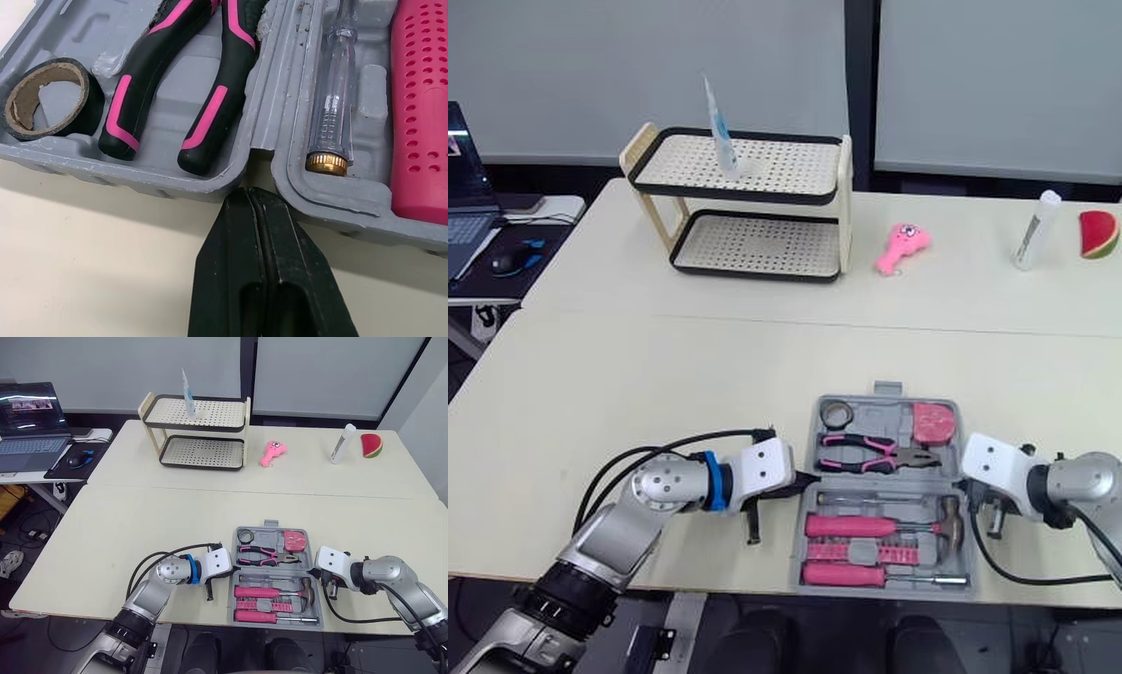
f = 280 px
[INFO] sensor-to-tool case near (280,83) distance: 9.5 centimetres
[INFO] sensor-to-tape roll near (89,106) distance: 11.3 centimetres
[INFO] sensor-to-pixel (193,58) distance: 12.0 centimetres
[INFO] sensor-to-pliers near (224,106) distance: 9.7 centimetres
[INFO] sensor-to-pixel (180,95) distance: 11.3 centimetres
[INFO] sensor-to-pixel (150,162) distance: 10.6 centimetres
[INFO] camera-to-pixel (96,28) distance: 14.1 centimetres
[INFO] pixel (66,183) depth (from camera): 11.2 centimetres
